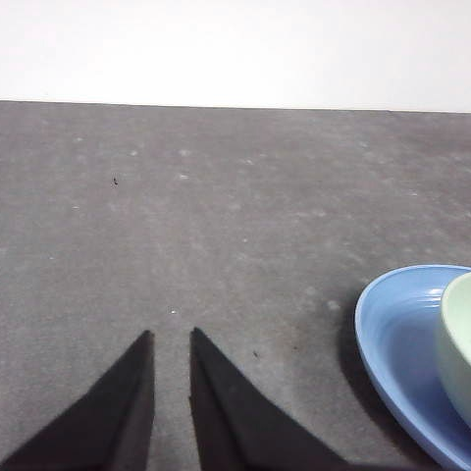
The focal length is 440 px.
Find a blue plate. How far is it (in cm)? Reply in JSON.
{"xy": [397, 306], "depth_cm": 31.8}
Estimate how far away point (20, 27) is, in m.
0.64
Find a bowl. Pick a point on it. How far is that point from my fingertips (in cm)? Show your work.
Where the fingertips would meet: at (176, 343), depth ≈ 12.3 cm
Bowl: at (454, 373), depth ≈ 21.8 cm
Ahead = object depth - fingertip depth = 21.8 - 12.3 = 9.5 cm
Right of the fingertips ≈ 13.6 cm
Down from the fingertips ≈ 3.7 cm
Distance = sqrt(ahead^2 + right^2 + down^2) = sqrt(9.5^2 + 13.6^2 + 3.7^2) = 17.0 cm
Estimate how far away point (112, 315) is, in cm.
30.3
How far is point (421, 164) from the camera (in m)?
0.59
